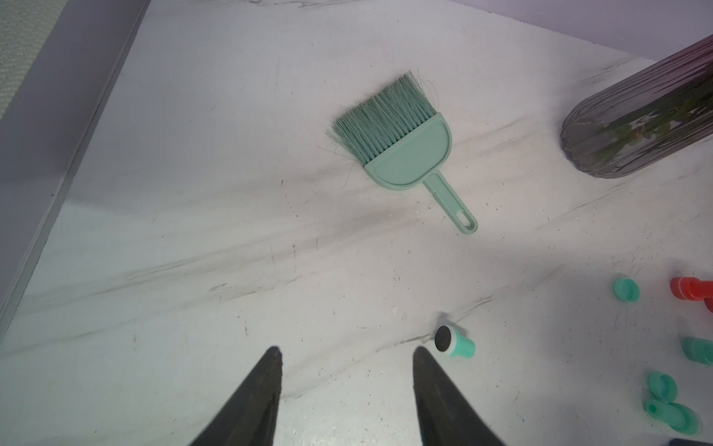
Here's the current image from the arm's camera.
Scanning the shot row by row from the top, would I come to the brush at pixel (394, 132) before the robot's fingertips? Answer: Yes.
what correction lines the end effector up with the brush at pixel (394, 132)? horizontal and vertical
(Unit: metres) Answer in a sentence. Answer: Correction is 0.053 m to the right and 0.040 m up.
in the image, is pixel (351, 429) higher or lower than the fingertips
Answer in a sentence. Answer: In the image, pixel (351, 429) appears lower than the fingertips.
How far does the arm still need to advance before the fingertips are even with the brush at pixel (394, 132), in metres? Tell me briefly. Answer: 0.250 m forward.
